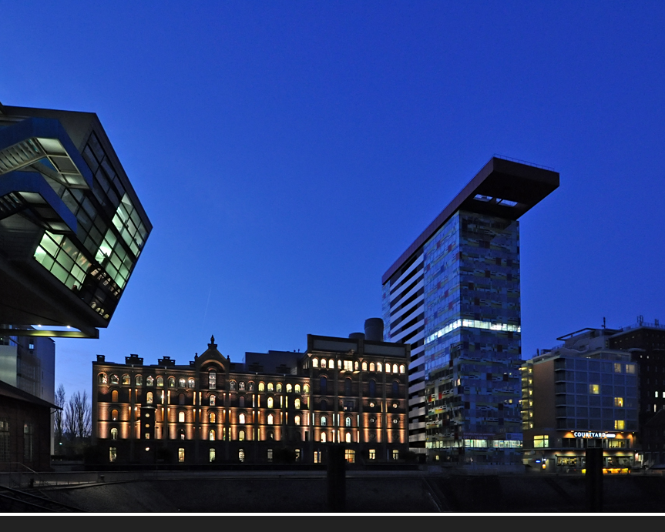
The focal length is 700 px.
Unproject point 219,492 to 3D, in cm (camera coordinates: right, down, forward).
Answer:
(-1015, 2041, 6317)

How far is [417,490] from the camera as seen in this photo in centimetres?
7098

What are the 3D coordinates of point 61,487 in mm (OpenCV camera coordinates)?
(-18086, 14787, 46512)

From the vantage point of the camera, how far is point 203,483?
6329 cm

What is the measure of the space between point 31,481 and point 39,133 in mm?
26634

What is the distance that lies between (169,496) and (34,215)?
1439 inches

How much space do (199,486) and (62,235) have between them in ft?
117

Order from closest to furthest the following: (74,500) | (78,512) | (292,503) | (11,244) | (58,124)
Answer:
1. (58,124)
2. (11,244)
3. (78,512)
4. (74,500)
5. (292,503)

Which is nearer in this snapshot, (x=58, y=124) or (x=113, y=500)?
(x=58, y=124)

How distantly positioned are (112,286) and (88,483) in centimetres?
1734

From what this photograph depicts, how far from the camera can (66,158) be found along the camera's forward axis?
95.6 feet

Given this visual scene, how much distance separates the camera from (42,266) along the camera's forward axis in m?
33.1

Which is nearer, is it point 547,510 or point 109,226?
point 109,226

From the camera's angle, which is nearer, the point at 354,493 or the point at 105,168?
the point at 105,168

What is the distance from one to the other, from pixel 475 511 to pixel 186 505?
30883 mm

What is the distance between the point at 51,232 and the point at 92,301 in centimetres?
1064

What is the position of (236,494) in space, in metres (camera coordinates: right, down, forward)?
(-8.73, 20.70, 63.46)

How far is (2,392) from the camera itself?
169 feet

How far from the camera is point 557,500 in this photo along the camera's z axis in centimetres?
7748

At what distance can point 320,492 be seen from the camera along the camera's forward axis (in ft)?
221

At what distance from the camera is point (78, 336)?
45.5 m

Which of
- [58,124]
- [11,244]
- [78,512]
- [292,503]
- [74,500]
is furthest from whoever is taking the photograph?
[292,503]

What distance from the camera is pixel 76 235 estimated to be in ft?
114
